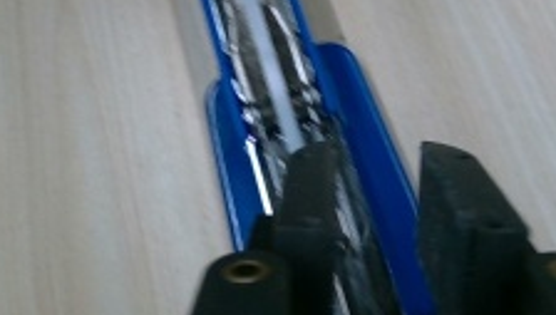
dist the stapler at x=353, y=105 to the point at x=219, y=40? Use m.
Around 0.042m.
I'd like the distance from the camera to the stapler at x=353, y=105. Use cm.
15.6cm from the camera.
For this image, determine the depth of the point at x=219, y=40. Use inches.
Its depth is about 5.8in.
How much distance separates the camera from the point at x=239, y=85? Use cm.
About 14.2cm.
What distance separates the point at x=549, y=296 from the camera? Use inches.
Maybe 2.5in.
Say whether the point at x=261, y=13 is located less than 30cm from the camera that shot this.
Yes.
